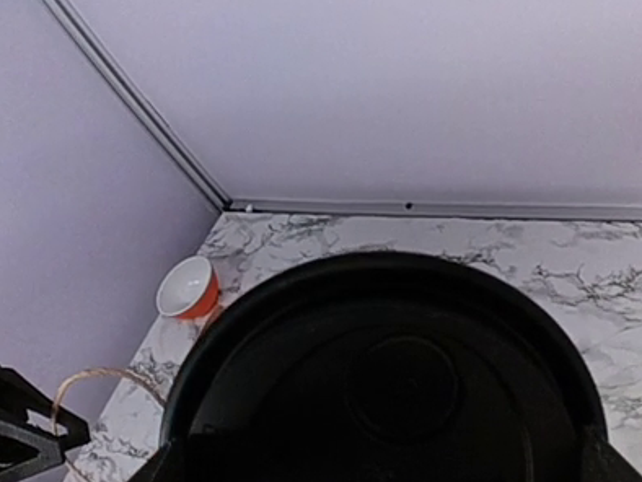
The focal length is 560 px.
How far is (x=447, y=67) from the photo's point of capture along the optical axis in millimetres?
610

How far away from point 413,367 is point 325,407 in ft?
0.054

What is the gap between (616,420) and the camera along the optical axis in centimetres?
48.8

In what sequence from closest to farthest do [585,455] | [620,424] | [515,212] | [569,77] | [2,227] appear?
[585,455], [620,424], [569,77], [515,212], [2,227]

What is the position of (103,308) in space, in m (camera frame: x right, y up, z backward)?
(-0.391, -0.126, -0.960)

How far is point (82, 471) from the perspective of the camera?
0.837 metres

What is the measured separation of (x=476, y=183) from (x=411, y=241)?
0.124m

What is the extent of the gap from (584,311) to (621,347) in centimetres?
6.5

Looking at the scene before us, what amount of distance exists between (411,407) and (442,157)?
682mm

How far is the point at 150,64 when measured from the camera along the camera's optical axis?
88.2 cm

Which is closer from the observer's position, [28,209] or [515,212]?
[515,212]

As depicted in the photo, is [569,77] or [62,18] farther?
[62,18]

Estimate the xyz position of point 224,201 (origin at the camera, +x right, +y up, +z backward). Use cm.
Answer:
(-19.8, 7.9, -113.4)

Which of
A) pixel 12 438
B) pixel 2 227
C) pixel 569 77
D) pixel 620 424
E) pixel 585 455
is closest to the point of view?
pixel 585 455

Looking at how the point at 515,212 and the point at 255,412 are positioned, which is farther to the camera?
the point at 515,212

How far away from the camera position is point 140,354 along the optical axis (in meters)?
0.949

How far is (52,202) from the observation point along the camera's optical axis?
88.0cm

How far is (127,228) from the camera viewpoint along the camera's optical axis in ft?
3.269

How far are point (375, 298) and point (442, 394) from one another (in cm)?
2.1

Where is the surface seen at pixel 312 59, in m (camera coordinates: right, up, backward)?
(-0.014, 0.234, -0.704)

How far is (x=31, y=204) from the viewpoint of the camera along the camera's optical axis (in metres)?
0.849

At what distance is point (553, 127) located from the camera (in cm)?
60.4

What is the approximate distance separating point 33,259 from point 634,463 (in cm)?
88.7
